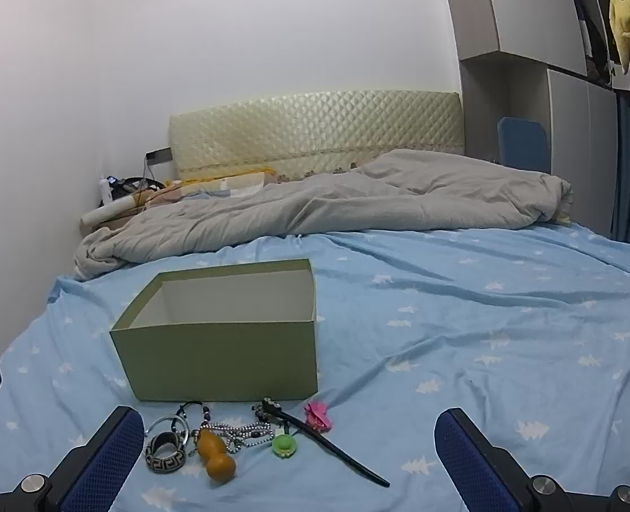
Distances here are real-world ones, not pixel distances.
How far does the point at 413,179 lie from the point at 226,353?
44.17 inches

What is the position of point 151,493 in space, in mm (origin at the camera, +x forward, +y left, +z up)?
(251, 157, -224)

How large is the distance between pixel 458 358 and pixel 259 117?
1823mm

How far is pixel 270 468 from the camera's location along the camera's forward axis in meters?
0.28

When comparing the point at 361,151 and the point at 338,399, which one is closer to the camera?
the point at 338,399

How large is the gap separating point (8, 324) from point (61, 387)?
942mm

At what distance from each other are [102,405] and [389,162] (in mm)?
1419

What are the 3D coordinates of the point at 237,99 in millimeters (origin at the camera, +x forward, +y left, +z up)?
(1932, 441, 961)

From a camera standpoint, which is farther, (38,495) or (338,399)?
(338,399)

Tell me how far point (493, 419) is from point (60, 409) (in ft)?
1.81

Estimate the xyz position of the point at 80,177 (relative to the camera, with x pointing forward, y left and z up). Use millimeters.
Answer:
(1573, 1261, 486)

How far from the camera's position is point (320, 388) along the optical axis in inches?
15.64

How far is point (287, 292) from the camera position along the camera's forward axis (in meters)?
0.53

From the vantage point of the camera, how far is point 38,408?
355 millimetres

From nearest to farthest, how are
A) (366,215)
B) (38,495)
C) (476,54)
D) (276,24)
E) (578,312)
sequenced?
(38,495) → (578,312) → (366,215) → (476,54) → (276,24)

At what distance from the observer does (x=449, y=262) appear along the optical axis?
2.373 feet

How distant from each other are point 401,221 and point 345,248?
0.682 ft

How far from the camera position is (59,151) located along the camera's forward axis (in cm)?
136.8

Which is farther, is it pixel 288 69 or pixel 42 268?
pixel 288 69

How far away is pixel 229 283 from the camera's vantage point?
521 mm

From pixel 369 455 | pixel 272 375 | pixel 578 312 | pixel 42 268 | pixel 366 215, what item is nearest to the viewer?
pixel 369 455

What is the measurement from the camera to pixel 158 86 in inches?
72.86

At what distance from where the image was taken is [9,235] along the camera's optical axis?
39.11 inches
